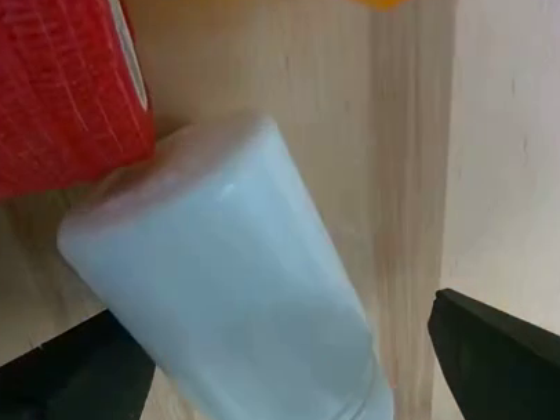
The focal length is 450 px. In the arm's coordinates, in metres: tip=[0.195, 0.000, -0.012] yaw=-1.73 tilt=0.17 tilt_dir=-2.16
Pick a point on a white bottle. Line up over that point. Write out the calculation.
White bottle: pixel (240, 294)
Going straight down, the gripper lands at: (307, 313)
Error right in the image ≈ -0.019 m
Error up in the image ≈ 0.022 m
Image right, in the arm's axes = (cos(yaw), sin(yaw)) = (cos(-1.73), sin(-1.73)) = (-0.159, -0.987)
Image up, in the arm's axes = (-sin(yaw), cos(yaw)) = (0.987, -0.159)
Move = error right × image right + error up × image up = -0.019 × (-0.159, -0.987) + 0.022 × (0.987, -0.159) = (0.025, 0.015) m
Target = tip + move = (0.195, 0.000) + (0.025, 0.015) = (0.220, 0.015) m
Distance to move = √(0.025² + 0.015²) = 0.029 m
Lined up already (within 0.02 m)? 0.029 ≥ 0.02, so no
